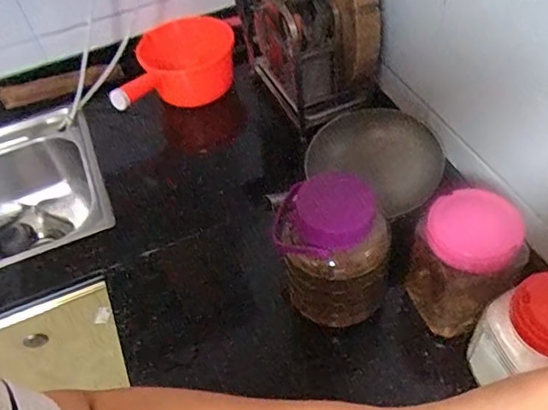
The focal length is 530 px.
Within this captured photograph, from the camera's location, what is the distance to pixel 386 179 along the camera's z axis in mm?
849

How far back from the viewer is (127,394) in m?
0.347

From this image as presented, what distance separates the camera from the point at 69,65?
112.5 centimetres

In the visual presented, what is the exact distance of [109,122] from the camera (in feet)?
3.763

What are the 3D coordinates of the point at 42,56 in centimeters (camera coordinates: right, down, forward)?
(-54.7, -35.1, 124.4)

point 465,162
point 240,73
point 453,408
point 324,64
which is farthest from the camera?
point 240,73

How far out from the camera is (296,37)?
0.850 metres

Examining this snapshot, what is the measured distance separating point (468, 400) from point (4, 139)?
1.085m

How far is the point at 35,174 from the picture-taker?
1155 mm

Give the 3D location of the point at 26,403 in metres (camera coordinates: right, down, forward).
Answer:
(-0.137, 0.110, 0.287)

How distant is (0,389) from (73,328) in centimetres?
73.6

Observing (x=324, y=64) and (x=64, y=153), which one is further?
(x=64, y=153)

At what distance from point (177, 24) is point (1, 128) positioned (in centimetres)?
42.1

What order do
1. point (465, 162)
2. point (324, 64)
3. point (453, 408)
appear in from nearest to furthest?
point (453, 408) → point (465, 162) → point (324, 64)

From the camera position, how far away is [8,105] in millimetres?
1131

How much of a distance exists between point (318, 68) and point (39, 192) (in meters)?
0.685

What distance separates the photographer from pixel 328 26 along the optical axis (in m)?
0.850

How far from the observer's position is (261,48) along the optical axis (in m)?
1.040

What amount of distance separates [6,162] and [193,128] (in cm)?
40.8

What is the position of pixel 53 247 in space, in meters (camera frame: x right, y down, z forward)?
(-0.378, 0.073, 0.897)

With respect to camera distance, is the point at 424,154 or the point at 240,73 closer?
the point at 424,154

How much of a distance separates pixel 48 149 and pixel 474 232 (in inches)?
35.63

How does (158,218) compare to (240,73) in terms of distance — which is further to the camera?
(240,73)
